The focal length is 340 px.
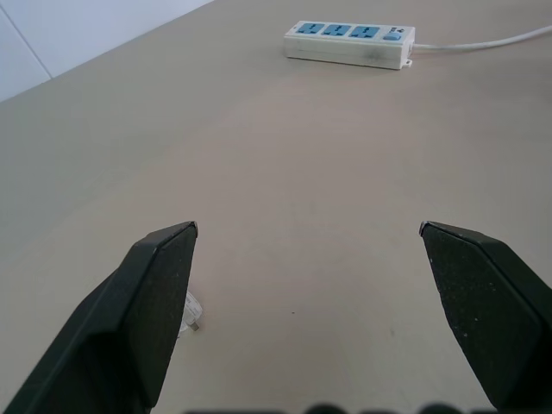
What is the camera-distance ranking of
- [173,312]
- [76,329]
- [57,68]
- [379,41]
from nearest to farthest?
[76,329]
[173,312]
[379,41]
[57,68]

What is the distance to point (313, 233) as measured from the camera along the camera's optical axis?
27.6 centimetres

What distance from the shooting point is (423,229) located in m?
0.10

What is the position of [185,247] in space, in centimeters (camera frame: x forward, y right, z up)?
(9.4, -2.5, -1.1)

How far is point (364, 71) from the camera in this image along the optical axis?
44.8 cm

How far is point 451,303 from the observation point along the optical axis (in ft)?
0.28

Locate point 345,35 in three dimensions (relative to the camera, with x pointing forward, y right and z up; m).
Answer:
(0.457, 0.095, 0.233)

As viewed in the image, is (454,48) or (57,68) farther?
(57,68)

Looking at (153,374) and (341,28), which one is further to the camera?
(341,28)

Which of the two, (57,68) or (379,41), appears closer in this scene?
(379,41)

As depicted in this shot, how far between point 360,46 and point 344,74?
0.129 ft

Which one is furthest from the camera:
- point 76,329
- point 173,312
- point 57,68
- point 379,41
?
point 57,68

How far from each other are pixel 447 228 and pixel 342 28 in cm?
46.6

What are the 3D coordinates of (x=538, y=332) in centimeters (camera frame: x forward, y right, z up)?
(5.8, 4.6, -2.2)

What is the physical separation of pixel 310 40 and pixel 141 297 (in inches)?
19.18

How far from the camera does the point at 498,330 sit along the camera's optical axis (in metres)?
0.07

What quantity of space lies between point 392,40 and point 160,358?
1.498 feet

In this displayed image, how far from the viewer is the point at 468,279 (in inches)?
3.07

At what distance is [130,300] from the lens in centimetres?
6.1

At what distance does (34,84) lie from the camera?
0.63 meters

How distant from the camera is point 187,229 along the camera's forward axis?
94 mm

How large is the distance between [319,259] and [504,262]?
18.8 cm
